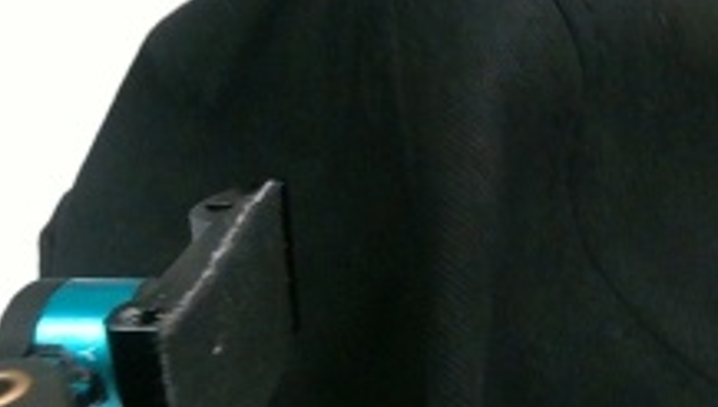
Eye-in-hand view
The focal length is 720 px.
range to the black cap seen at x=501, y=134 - 3.5 in
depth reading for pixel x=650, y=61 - 4.1 in
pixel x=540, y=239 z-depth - 3.8 in
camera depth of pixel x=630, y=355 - 4.2 in
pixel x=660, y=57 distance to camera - 4.2 in
